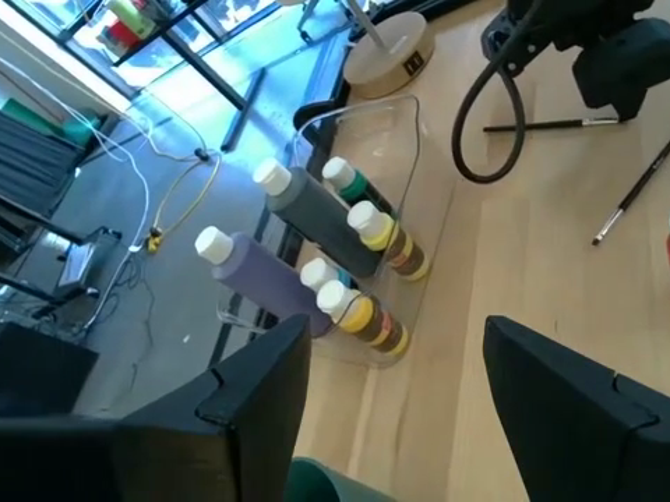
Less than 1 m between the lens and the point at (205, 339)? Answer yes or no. no
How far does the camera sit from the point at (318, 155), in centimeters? 65.2
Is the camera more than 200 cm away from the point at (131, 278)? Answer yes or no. yes
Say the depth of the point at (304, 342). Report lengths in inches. 3.7
